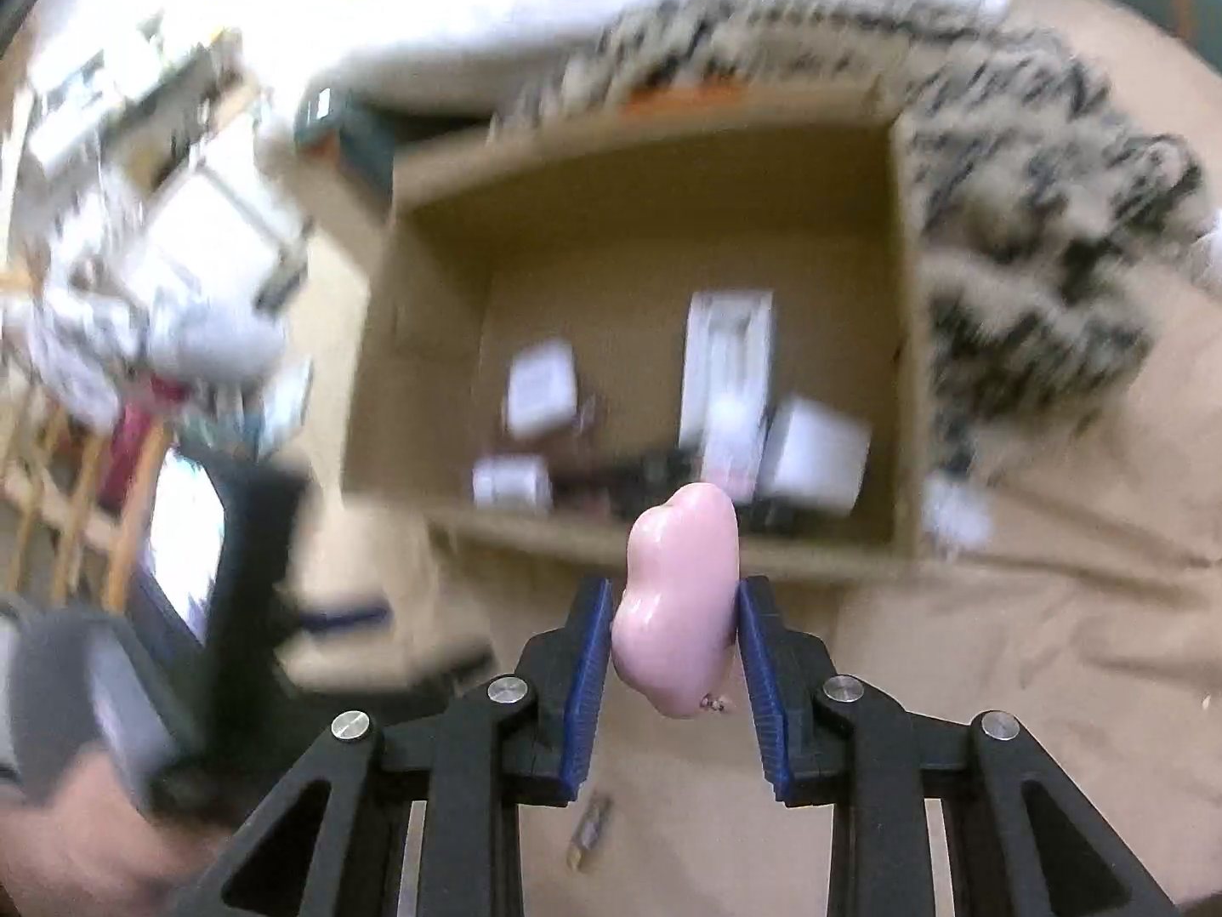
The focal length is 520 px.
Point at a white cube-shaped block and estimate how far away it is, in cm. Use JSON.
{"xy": [815, 458], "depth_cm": 23.4}
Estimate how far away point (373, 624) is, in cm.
23.7
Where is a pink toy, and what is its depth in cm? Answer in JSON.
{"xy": [678, 612], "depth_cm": 11.2}
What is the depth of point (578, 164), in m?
0.233
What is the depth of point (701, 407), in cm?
27.3
